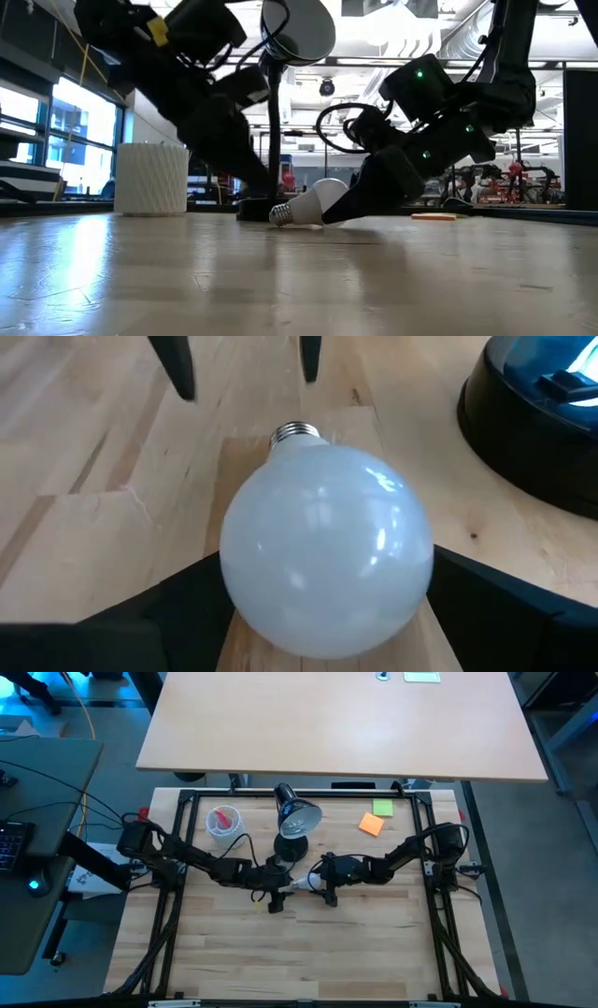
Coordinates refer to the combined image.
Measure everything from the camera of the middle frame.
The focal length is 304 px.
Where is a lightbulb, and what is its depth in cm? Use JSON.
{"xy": [325, 546], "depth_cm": 6.9}
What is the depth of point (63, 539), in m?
0.13
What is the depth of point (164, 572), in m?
0.12
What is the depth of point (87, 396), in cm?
19.8
